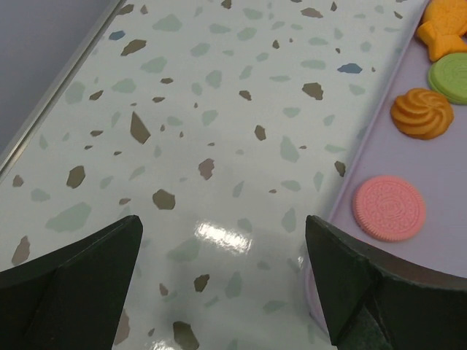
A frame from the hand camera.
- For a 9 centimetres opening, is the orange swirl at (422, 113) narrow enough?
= Yes
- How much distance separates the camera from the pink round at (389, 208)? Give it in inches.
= 7.2
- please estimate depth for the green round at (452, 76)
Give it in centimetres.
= 21.4
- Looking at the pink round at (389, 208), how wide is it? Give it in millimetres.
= 46
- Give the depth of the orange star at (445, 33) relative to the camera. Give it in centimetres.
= 22.3
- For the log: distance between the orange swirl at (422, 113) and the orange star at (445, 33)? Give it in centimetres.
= 8.2
